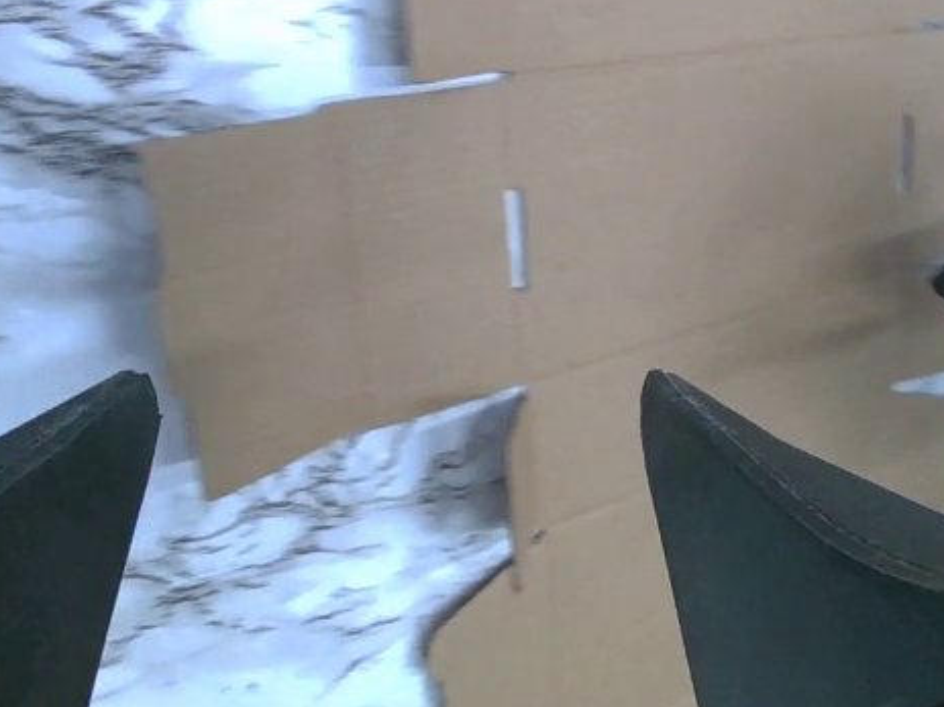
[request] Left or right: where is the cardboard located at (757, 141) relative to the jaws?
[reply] right
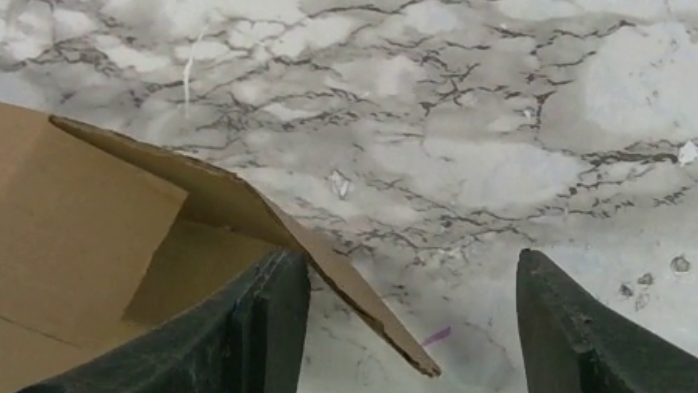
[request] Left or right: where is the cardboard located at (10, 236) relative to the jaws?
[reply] left
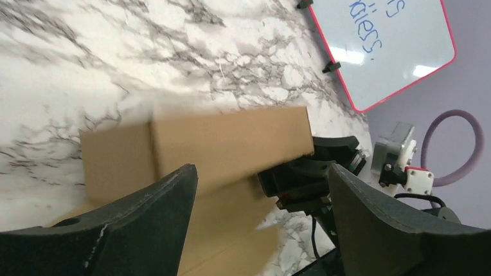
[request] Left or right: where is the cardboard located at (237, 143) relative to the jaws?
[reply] left
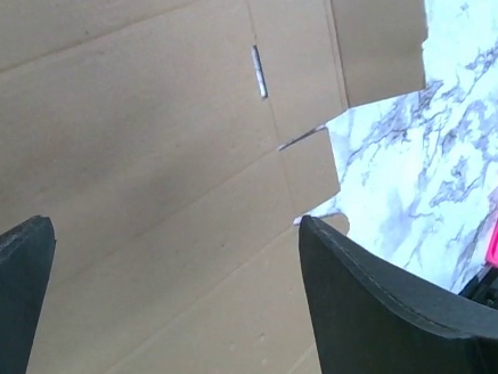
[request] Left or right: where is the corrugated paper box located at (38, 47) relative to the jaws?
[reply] left
